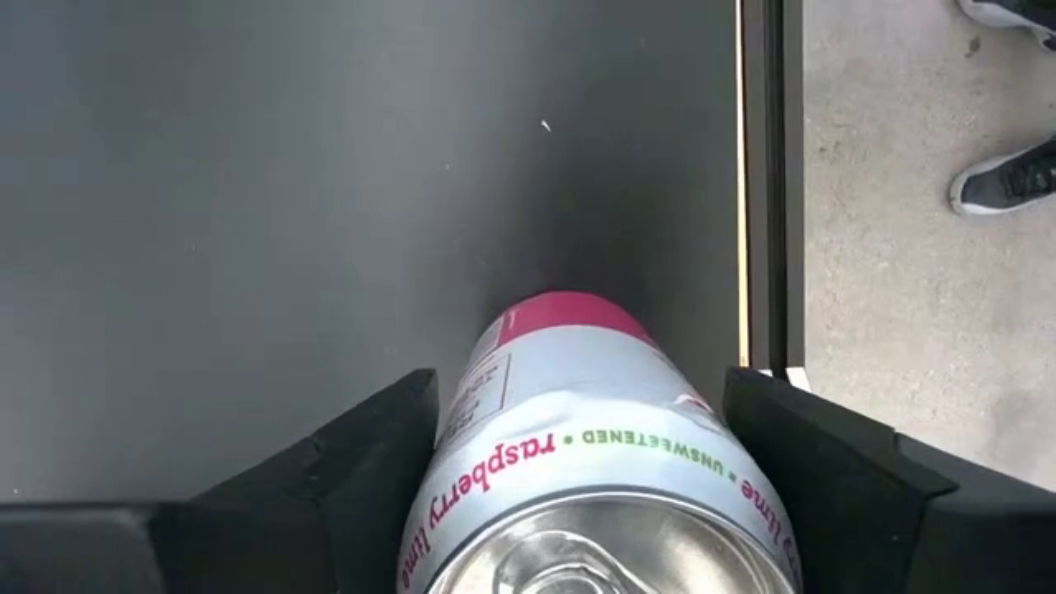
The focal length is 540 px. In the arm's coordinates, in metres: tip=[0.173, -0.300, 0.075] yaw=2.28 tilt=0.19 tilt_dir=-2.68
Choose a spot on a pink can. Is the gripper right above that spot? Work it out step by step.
Pink can: pixel (570, 446)
Where the gripper would land: (582, 394)
Gap right in the picture: about -0.007 m
Gap up in the picture: about 0.007 m, ignoring height (the point only appears below the landing spot because of the viewpoint)
Picture right, in the arm's axes = (cos(yaw), sin(yaw)) = (cos(2.28), sin(2.28)) = (-0.651, 0.759)
Picture up, in the arm's axes = (-sin(yaw), cos(yaw)) = (-0.759, -0.651)
Move = gap right * picture right + gap up * picture up = -0.007 * (-0.651, 0.759) + 0.007 * (-0.759, -0.651) = (-0.001, -0.010) m
New position = tip + move = (0.173, -0.300) + (-0.001, -0.010) = (0.172, -0.310) m
Length of the move = sqrt((-0.001)^2 + (-0.010)^2) = 0.010 m
Lined up (within 0.02 m)? 0.010 < 0.02, so yes
